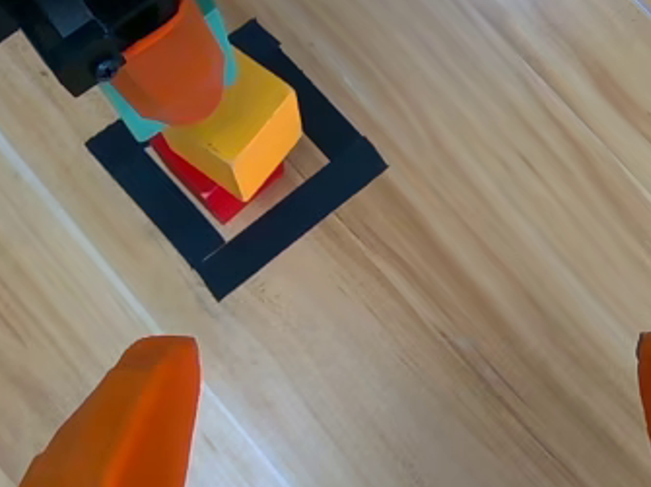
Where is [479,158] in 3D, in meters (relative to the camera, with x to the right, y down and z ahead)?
(0.074, -0.041, 0.367)

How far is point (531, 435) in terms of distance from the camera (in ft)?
1.08

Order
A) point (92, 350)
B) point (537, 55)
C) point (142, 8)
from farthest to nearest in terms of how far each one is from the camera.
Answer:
point (537, 55), point (92, 350), point (142, 8)

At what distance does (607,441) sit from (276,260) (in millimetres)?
172

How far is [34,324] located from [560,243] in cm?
24.5

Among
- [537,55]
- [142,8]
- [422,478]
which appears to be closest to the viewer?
[142,8]

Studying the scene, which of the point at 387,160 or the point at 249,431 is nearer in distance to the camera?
the point at 249,431

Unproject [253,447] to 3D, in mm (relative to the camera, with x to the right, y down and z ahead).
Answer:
(-32, 90, 334)

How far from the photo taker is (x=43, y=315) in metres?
0.36

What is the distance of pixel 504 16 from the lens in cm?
38.7

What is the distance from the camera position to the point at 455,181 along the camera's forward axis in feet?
1.20

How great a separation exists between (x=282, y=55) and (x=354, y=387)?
167 millimetres

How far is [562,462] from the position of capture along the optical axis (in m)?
0.33

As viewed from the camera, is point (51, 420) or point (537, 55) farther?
point (537, 55)

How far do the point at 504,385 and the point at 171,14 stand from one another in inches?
8.55

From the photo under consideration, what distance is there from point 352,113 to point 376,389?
134 millimetres

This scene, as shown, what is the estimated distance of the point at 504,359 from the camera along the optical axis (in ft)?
1.11

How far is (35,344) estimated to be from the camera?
0.35 metres

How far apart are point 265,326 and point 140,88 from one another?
160mm

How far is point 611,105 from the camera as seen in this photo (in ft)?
1.22

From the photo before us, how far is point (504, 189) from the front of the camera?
1.187ft

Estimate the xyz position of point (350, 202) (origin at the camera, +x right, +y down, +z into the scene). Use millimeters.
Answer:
(12, -19, 364)

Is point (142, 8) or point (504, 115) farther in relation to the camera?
point (504, 115)
